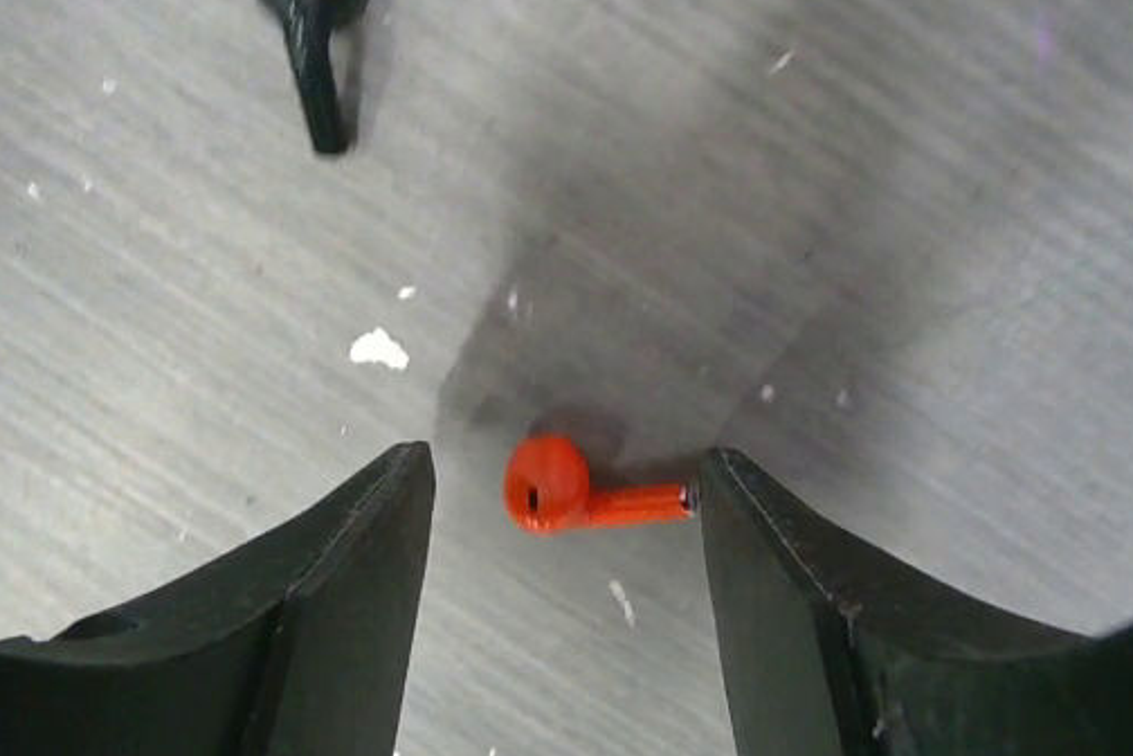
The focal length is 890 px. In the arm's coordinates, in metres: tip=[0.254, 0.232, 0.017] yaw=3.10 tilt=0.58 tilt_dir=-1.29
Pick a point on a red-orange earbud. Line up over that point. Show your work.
Red-orange earbud: pixel (551, 496)
Going straight down, the gripper lands at: (566, 460)
Error right in the picture ≈ -0.002 m
Error up in the picture ≈ -0.005 m
Picture right, in the arm's axes = (cos(yaw), sin(yaw)) = (cos(3.10), sin(3.10)) = (-0.999, 0.042)
Picture up, in the arm's axes = (-sin(yaw), cos(yaw)) = (-0.042, -0.999)
Move = error right × picture right + error up × picture up = -0.002 × (-0.999, 0.042) + (-0.005) × (-0.042, -0.999) = (0.002, 0.005) m
Target = tip + move = (0.254, 0.232) + (0.002, 0.005) = (0.256, 0.237) m
Distance to move = √(0.002² + 0.005²) = 0.005 m
Lined up before moving (within 0.02 m)? 0.005 < 0.02, so yes
